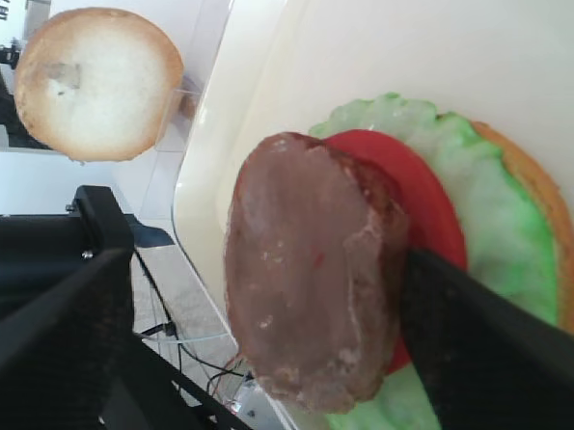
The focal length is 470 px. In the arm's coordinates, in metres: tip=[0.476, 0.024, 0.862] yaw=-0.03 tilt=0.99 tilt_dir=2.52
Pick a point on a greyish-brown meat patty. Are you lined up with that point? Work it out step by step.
Greyish-brown meat patty: pixel (317, 229)
Where the gripper would land, going straight down: (283, 278)
Error right in the picture ≈ 0.012 m
Error up in the picture ≈ 0.012 m
Picture right, in the arm's axes = (cos(yaw), sin(yaw)) = (cos(-0.03), sin(-0.03)) = (1.000, -0.030)
Picture up, in the arm's axes = (-sin(yaw), cos(yaw)) = (0.030, 1.000)
Move = error right × picture right + error up × picture up = 0.012 × (1.000, -0.030) + 0.012 × (0.030, 1.000) = (0.012, 0.012) m
New position = tip + move = (0.476, 0.024) + (0.012, 0.012) = (0.488, 0.036) m
Length of the move = √(0.012² + 0.012²) = 0.017 m
Lined up (within 0.02 m)? 0.017 < 0.02, so yes
